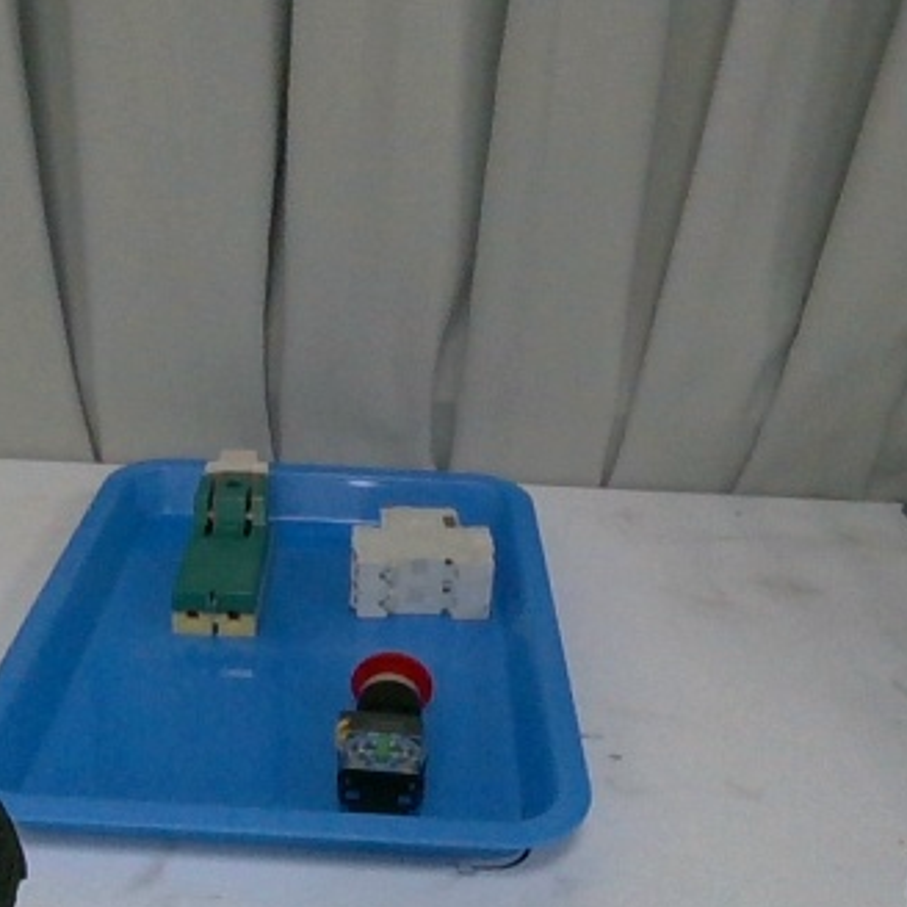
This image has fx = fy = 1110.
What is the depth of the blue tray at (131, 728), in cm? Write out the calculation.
True span ≈ 25.8 cm
Opposite edges: (18, 636), (565, 673)
Span in the image = √((565 - 18)² + (673 - 636)²) = 548 px
Depth = focal length × true span / span in the image = 1110 × 25.8 / 548 = 52.3 cm
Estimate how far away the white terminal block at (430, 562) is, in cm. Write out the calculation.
True span ≈ 7.3 cm
Opposite edges: (355, 562), (493, 562)
Span in the image = 493 - 355 = 138 px
Depth = focal length × true span / span in the image = 1110 × 7.3 / 138 = 58.7 cm
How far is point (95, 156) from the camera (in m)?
0.63
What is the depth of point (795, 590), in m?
0.65
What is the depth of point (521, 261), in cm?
64.9
